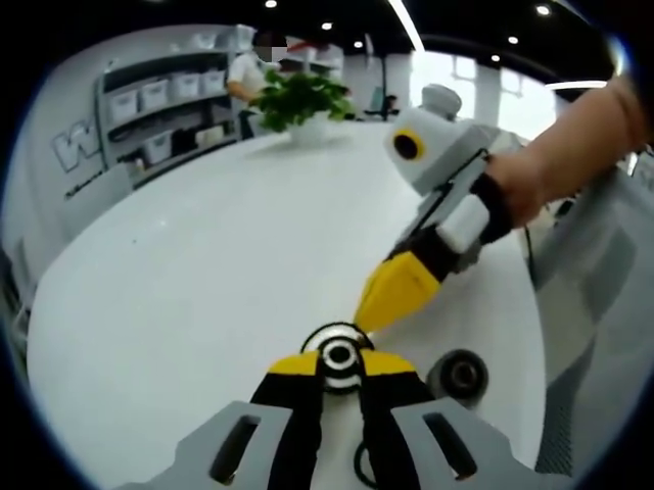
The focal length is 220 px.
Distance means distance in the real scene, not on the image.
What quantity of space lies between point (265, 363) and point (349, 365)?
0.064 metres

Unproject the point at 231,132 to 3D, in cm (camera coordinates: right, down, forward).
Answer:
(-122.3, -140.3, 207.9)

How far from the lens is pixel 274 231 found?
269 millimetres

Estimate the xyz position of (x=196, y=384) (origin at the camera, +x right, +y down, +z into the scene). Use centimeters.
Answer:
(-10.3, 9.9, 11.5)

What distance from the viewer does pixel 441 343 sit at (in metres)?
0.140

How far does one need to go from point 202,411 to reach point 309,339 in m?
0.099

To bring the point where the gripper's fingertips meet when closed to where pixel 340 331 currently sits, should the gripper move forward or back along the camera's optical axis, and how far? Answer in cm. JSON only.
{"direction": "forward", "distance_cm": 2.1}

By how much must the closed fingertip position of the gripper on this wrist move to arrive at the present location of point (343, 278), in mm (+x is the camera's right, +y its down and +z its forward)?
(5, -33, 85)

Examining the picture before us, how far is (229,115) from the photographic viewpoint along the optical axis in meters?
2.093

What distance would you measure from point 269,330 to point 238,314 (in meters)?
0.034

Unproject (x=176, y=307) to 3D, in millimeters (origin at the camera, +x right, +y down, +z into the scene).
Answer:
(-160, 57, 171)

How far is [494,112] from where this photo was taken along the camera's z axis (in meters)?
2.923

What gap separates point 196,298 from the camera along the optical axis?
0.182 m

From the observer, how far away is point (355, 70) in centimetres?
340.6

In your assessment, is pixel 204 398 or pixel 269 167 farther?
pixel 269 167

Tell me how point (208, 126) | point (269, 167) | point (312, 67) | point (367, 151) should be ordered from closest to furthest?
point (269, 167) → point (367, 151) → point (208, 126) → point (312, 67)

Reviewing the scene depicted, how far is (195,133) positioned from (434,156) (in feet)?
7.530

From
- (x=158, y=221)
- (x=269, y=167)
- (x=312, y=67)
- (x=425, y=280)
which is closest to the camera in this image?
(x=425, y=280)

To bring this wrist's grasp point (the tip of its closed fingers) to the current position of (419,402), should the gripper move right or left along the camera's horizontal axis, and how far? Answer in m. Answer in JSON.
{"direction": "right", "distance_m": 0.026}

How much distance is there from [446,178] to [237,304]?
204 millimetres

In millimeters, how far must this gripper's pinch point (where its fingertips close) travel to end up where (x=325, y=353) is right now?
11

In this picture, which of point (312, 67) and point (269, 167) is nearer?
point (269, 167)

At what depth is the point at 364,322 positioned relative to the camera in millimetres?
109

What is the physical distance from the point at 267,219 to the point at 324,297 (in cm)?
16.2

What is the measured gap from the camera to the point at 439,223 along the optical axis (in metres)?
0.103

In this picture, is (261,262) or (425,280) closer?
(425,280)

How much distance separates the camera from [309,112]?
59.6cm
